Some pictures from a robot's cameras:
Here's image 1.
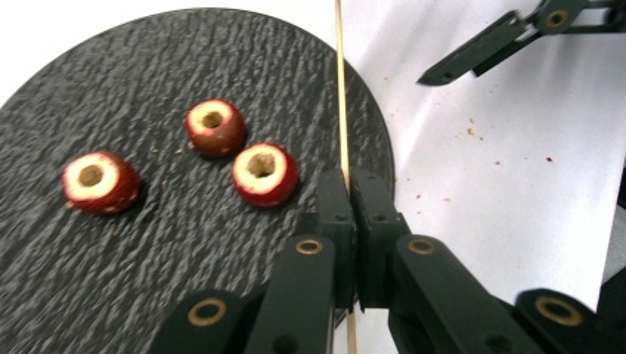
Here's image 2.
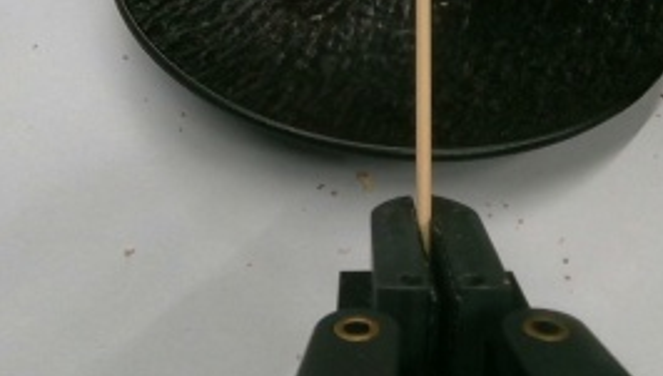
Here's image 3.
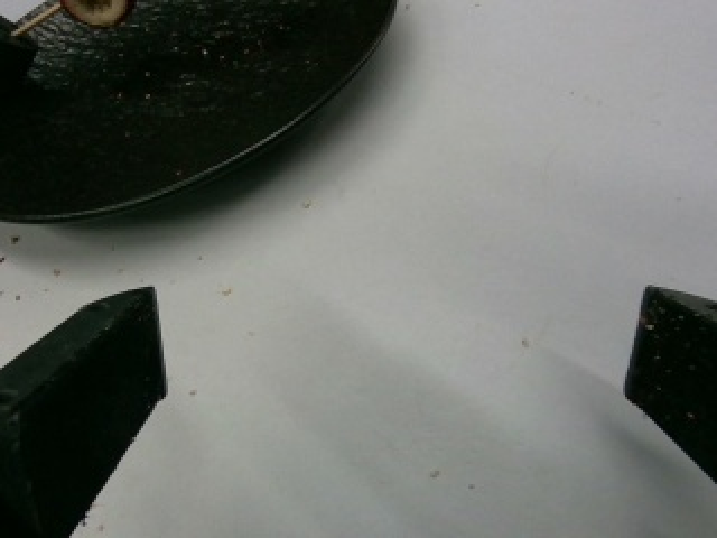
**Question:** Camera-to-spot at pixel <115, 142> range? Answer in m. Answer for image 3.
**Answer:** 0.191 m

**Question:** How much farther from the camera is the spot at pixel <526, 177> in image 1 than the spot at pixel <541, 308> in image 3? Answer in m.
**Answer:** 0.047 m

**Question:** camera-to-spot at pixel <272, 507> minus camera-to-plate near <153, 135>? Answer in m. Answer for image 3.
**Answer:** -0.078 m

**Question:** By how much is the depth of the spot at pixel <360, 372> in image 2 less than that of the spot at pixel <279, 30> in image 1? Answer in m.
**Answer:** 0.127 m

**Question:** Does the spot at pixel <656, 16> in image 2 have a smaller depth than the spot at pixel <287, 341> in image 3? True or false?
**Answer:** False

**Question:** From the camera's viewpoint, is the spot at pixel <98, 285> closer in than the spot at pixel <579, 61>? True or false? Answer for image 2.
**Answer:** True

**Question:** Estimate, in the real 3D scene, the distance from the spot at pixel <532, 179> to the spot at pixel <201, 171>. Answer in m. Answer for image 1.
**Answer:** 0.178 m

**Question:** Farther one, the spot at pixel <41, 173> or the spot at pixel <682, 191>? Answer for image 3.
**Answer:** The spot at pixel <41, 173>

